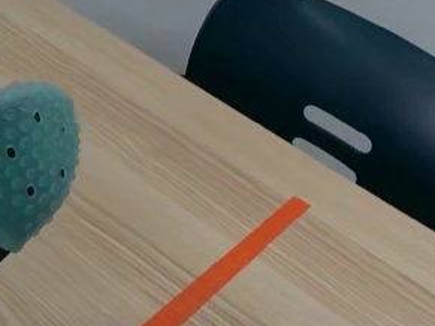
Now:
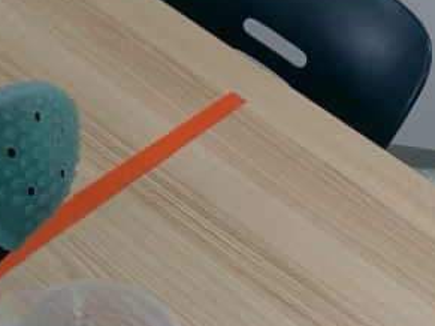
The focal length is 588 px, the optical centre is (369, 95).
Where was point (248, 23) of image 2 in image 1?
[309, 109]
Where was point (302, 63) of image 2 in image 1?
[367, 149]
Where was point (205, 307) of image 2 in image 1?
out of view
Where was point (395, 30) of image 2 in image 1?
out of view
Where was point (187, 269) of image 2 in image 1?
out of view
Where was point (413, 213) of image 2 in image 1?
out of view
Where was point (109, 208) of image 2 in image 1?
out of view
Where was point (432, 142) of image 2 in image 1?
out of view
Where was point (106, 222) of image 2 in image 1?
out of view
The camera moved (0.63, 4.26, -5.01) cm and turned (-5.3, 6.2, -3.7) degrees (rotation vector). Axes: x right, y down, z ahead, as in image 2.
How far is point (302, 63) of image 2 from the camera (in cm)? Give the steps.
Match in image 1: (367, 149)
Lens distortion: small
Without the rotation = (367, 149) rotated by (5.3, -6.2, 3.7) degrees = (301, 92)
Shift in y = 92 - 63 = 29 px
Pixels from centre = 92 - 95 = -3 px
Depth = (focal length × move down - pixels from centre × move ahead) / shift = (588 × 4.26 - (-3) × (-5.01)) / 29 = (2504.88 - 15.03) / 29 = 2489.85 / 29 = 85.9 cm
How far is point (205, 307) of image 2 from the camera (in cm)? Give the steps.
Match in image 1: out of view, so can't triangulate
Depth ≈ 42.2 cm
